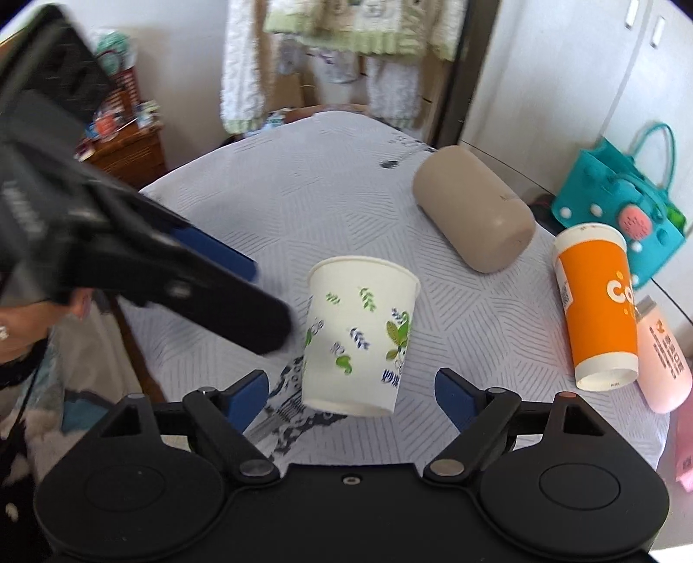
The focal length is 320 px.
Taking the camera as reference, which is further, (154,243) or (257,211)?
(257,211)

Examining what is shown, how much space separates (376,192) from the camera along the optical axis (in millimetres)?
329

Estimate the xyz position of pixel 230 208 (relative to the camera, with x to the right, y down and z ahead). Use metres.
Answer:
(-0.113, -0.072, 0.296)

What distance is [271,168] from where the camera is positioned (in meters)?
0.34

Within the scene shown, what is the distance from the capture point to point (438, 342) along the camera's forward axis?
0.23m

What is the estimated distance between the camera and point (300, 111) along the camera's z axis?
103.1cm

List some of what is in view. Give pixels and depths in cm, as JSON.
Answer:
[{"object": "paper cup", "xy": [361, 333], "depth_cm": 15.1}]

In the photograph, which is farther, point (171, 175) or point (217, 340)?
point (171, 175)

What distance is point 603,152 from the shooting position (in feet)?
1.63

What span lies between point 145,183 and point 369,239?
98.1cm

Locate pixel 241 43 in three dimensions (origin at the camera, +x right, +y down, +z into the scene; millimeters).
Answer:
(-275, -633, 648)

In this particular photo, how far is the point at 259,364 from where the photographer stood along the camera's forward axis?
0.20 meters

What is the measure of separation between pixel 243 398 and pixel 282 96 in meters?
1.40

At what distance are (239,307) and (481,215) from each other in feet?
0.69

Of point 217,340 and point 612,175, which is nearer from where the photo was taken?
point 217,340

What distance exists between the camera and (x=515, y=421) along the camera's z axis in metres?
0.08

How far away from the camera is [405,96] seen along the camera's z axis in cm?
87.0

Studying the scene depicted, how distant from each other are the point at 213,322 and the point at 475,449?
0.254 feet
